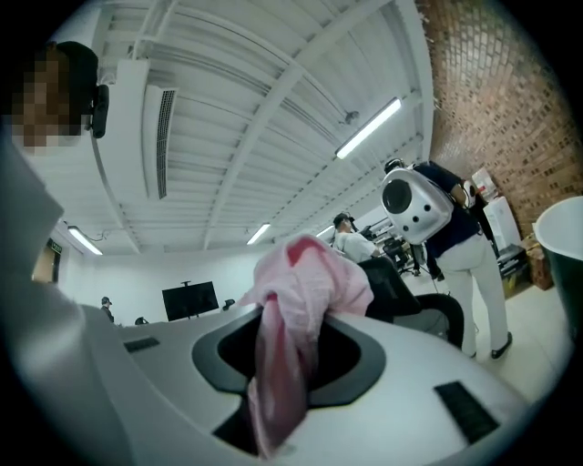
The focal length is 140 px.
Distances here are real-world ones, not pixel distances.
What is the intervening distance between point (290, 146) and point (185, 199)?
198.8 cm

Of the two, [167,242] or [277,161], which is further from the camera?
[167,242]

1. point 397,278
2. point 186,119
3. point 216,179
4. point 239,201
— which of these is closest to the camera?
point 397,278

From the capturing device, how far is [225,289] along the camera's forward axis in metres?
3.548

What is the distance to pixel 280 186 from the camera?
9.064 feet

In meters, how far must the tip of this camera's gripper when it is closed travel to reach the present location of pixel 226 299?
4.223

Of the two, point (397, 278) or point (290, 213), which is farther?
point (290, 213)

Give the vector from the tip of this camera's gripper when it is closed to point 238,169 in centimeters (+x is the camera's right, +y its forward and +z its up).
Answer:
(-72.7, 167.0, 91.2)

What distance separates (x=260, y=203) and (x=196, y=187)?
140.6 cm

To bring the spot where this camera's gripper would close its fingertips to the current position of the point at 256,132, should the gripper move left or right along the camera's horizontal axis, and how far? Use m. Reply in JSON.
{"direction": "left", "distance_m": 0.392}

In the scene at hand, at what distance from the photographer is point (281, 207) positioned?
355.0 cm

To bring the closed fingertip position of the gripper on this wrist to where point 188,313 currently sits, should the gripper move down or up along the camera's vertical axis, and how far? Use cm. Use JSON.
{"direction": "down", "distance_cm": 180.6}

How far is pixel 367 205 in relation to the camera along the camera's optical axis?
4.648 metres

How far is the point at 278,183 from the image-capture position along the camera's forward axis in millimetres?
2660

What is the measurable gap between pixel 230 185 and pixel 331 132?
1832 millimetres

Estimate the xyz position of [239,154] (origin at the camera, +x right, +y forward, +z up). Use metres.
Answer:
(-0.674, 1.614, 1.007)

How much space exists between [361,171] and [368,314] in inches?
151.24

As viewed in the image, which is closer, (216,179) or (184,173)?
(184,173)

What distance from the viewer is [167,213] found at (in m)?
2.076

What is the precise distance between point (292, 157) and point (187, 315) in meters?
3.908

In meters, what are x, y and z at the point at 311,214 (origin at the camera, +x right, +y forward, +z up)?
(0.712, 4.649, 0.556)

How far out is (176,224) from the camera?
2454 mm

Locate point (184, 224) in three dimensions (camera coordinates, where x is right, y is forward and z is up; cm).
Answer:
(-232.1, 257.7, 13.5)

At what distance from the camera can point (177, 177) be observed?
63.06 inches

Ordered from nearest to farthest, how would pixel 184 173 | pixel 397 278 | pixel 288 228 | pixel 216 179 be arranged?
pixel 397 278 < pixel 184 173 < pixel 216 179 < pixel 288 228

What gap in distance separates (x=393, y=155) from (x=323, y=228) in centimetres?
349.5

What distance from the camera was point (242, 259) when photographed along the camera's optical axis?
4.356 metres
